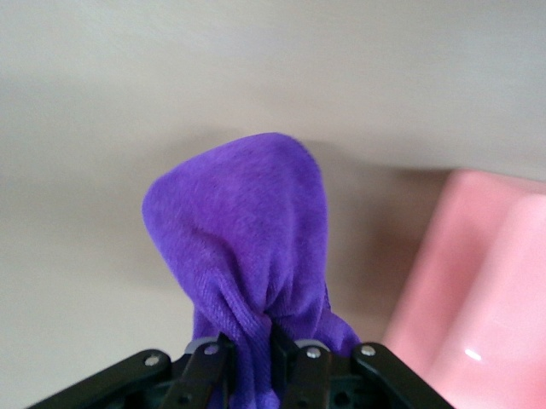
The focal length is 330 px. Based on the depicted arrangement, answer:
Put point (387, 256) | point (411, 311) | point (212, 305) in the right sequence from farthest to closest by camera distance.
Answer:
1. point (411, 311)
2. point (387, 256)
3. point (212, 305)

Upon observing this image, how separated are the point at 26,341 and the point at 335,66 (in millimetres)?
447

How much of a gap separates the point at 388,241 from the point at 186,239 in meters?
0.232

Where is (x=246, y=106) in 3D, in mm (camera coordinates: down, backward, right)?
(-83, -275, -24)

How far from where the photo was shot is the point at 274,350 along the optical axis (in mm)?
119

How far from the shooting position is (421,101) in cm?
27.0

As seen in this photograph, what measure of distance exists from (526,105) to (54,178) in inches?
16.41

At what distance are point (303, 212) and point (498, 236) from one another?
25.7 centimetres

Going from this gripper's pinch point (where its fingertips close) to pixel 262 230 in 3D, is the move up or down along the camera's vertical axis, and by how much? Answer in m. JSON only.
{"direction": "up", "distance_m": 0.049}

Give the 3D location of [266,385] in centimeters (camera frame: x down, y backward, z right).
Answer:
(5.1, -9.2, -0.2)

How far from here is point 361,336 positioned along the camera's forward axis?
1.190 ft

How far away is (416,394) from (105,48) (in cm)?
30.2

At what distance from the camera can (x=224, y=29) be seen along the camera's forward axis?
25.4cm

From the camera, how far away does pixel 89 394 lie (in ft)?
0.308

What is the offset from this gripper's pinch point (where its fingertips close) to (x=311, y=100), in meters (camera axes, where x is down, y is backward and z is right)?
(-0.146, -0.108, 0.041)

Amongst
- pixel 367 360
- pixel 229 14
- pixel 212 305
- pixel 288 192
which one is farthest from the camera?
pixel 229 14

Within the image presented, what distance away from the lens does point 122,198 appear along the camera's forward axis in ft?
1.010

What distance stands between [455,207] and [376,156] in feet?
0.296

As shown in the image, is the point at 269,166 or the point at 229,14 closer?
the point at 269,166

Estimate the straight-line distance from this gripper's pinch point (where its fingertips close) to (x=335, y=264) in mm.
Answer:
180

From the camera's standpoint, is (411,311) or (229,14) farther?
(411,311)

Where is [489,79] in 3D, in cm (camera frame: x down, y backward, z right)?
(-10.1, -26.2, 17.2)

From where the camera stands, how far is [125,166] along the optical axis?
29.6 cm

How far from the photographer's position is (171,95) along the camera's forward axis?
273mm

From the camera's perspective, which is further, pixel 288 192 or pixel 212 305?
pixel 288 192

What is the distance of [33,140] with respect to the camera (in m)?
0.290

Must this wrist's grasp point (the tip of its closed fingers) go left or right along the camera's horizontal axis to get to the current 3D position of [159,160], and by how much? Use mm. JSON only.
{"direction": "left", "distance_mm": 92}
